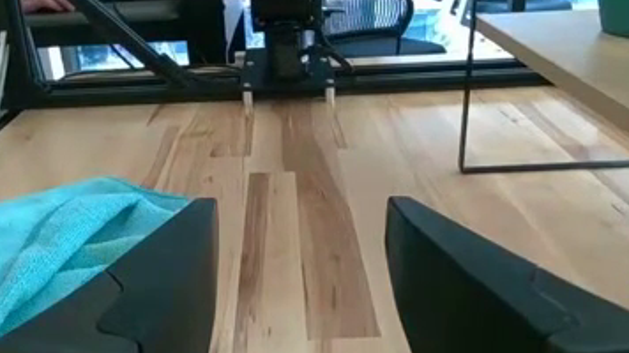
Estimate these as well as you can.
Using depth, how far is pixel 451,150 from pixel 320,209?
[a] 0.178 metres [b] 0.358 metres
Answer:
a
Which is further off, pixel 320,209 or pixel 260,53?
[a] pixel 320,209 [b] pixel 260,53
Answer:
b
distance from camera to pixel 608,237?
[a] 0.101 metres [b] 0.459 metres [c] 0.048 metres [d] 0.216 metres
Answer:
b
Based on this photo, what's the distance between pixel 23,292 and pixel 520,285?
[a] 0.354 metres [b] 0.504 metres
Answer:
a
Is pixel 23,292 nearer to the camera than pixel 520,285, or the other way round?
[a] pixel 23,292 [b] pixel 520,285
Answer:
b
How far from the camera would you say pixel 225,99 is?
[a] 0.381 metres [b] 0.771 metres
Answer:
b
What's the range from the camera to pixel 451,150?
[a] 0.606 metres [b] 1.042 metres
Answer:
a
